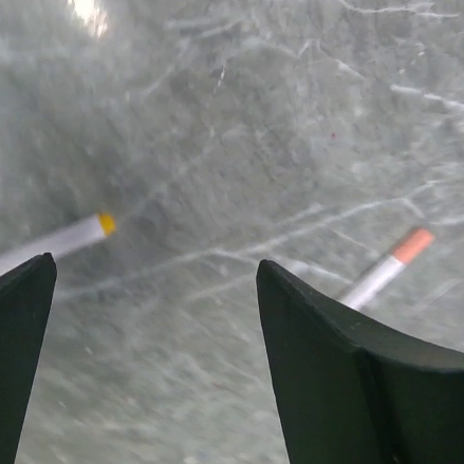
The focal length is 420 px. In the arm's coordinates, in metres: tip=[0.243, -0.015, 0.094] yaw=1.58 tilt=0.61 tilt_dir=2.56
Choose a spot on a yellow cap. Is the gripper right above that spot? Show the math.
Yellow cap: pixel (107, 221)
Where the gripper would land: (106, 194)
Gap right in the image ≈ 0.000 m
Gap up in the image ≈ -0.015 m
Image right, in the arm's axes = (cos(yaw), sin(yaw)) = (cos(1.58), sin(1.58)) = (-0.009, 1.000)
Image up, in the arm's axes = (-sin(yaw), cos(yaw)) = (-1.000, -0.009)
Move = gap right × image right + gap up × image up = 0.000 × (-0.009, 1.000) + (-0.015) × (-1.000, -0.009) = (0.015, 0.000) m
Goal = tip + move = (0.243, -0.015) + (0.015, 0.000) = (0.258, -0.015) m
Distance to move = √(0.015² + 0.000²) = 0.015 m
Lined up (within 0.02 m)? 0.015 < 0.02, so yes
